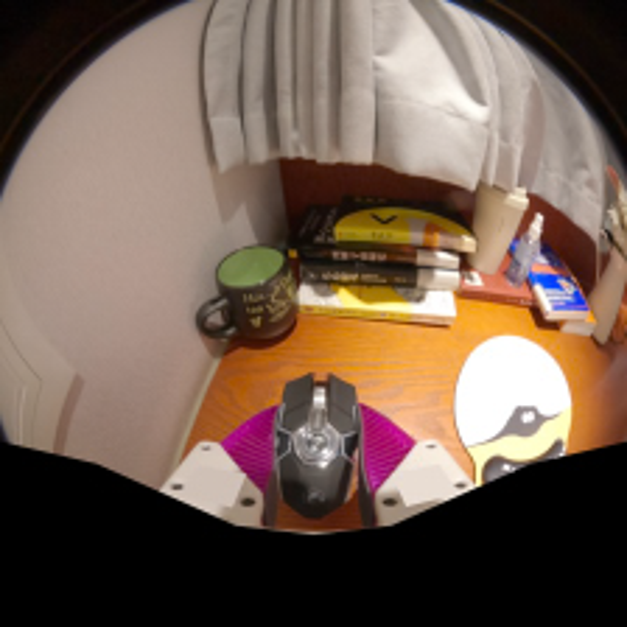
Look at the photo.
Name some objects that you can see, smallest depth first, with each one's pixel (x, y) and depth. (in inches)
black mug: [256, 298]; 9.6 in
book: [390, 303]; 12.1 in
book: [387, 228]; 12.3 in
book: [368, 253]; 12.3 in
book: [362, 272]; 12.5 in
book: [477, 284]; 12.6 in

